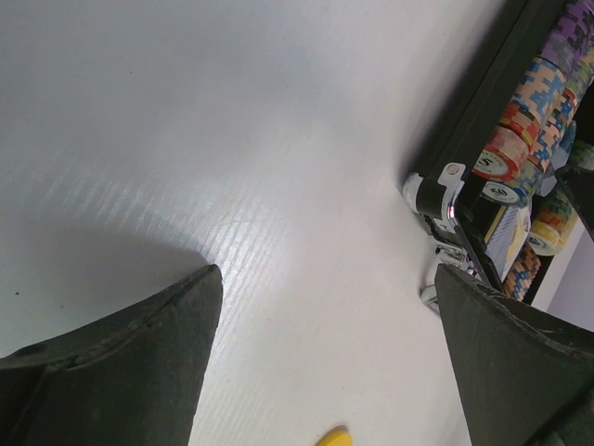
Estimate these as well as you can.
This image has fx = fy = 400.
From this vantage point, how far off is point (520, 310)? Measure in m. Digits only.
0.092
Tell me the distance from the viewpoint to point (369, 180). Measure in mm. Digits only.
202
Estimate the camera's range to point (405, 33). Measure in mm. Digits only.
183
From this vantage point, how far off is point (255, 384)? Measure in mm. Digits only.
194
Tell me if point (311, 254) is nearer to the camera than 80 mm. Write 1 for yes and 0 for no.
0
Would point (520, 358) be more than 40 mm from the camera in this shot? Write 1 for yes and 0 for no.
1
